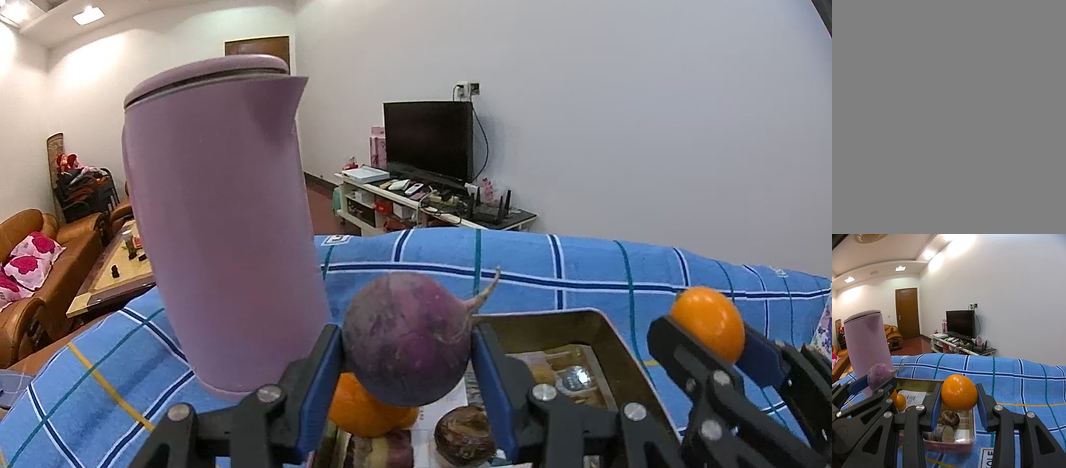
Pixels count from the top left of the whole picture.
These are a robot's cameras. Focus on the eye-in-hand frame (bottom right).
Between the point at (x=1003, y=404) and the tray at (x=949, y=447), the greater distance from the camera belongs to the point at (x=1003, y=404).
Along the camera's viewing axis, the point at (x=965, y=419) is 7.3 inches out.
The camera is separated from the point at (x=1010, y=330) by 48.4 inches.
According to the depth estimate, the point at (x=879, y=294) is 123.5 inches from the camera.
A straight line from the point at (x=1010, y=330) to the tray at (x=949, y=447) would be 56.2 inches long.
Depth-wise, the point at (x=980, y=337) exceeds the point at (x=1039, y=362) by 30.4 inches.
